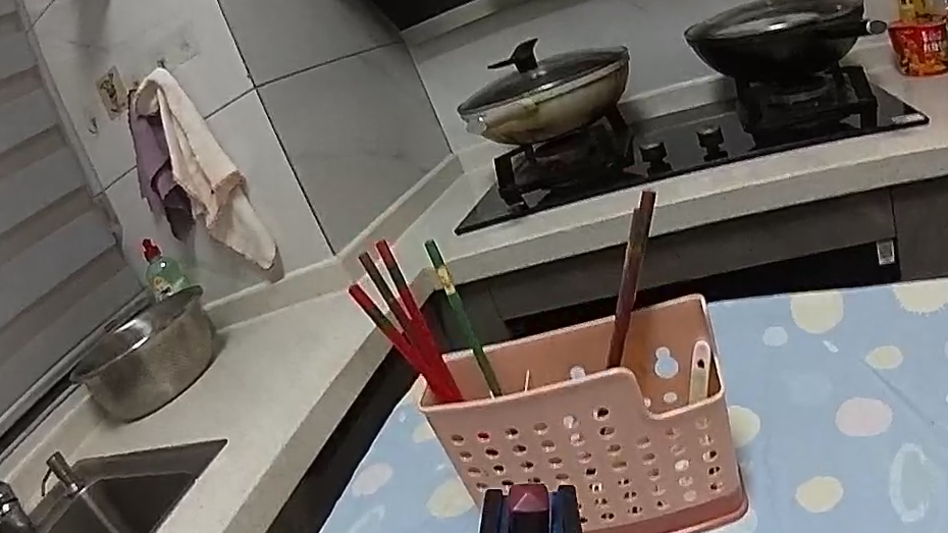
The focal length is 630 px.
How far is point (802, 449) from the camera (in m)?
0.43
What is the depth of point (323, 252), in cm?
95.8
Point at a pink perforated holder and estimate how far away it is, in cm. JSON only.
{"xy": [649, 459], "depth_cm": 38.6}
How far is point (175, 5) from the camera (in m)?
0.76
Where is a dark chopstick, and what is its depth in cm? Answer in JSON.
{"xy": [643, 210], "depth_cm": 36.5}
